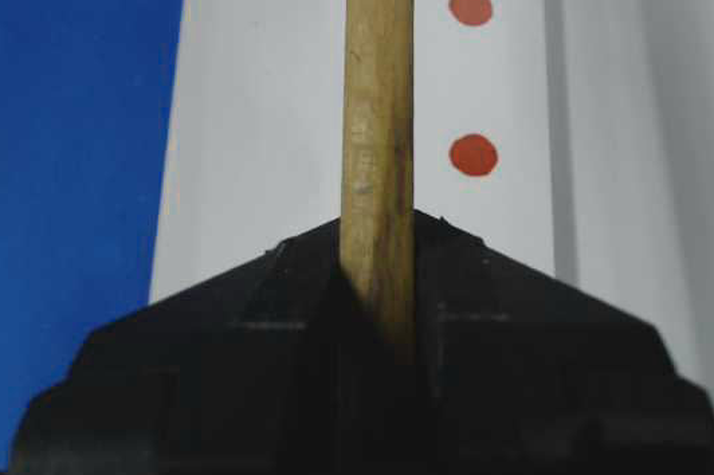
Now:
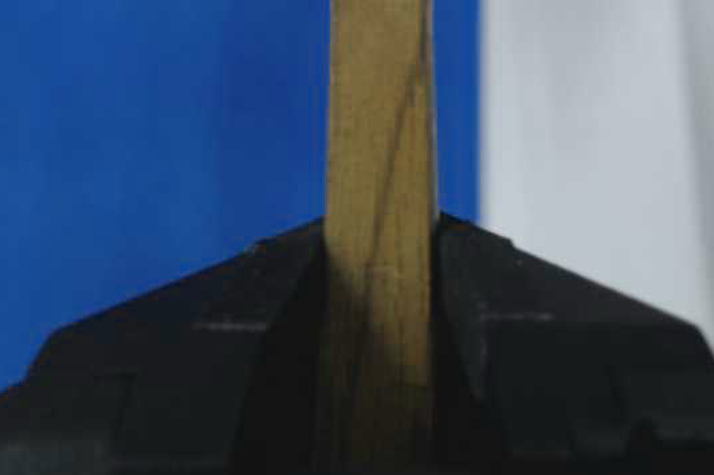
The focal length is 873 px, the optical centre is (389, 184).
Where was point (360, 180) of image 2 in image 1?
moved
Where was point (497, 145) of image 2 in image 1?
[192, 135]
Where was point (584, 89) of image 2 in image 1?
[287, 77]
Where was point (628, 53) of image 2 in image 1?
[336, 39]
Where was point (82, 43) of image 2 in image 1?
out of view
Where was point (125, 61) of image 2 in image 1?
out of view
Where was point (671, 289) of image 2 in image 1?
hidden
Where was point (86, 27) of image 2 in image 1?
out of view
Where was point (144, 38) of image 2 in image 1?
out of view
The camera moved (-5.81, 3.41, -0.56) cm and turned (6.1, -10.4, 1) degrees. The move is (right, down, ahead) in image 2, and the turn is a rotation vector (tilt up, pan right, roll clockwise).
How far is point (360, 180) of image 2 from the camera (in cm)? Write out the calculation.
Same point in image 1: it moved, so can't triangulate
Estimated depth ≈ 13.6 cm
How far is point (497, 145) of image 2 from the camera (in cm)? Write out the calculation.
Same point in image 1: (192, 135)
Lens distortion: small
With the camera's turn undone = (192, 135) rotated by (-6.1, 10.4, -1) degrees = (354, 230)
Parallax in x = 354 − 497 = -143 px
Pixels from centre = 354 − 389 = -35 px
Depth = (focal length × move right − pixels from centre × move ahead) / parallax = (873 × (-5.81) − (-35) × (-0.56)) / (-143) = (-5072.13 − 19.6) / (-143) = -5091.73 / (-143) = 35.6 cm
